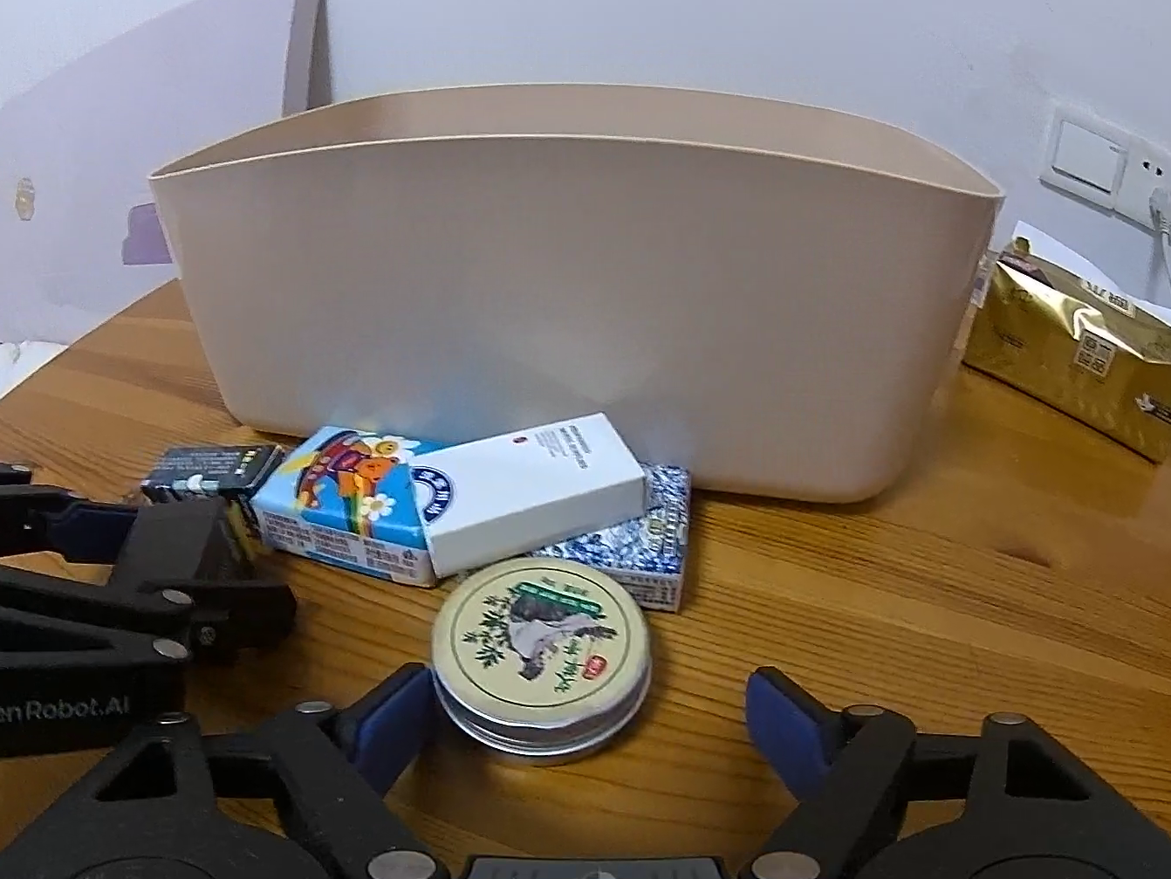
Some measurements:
<question>How far should the jaws open to grab the round tin, in inches?</question>
<answer>2.0</answer>
<question>What is the length of the white box at pixel column 489, row 499 at its widest or tallest, whichever is longer, in inches?</question>
<answer>2.3</answer>
<question>The gold foil pack or the round tin, which one's closer?</question>
<answer>round tin</answer>
<question>What's the range from the camera to the beige plastic bin, in inches?</question>
<answer>6.0</answer>
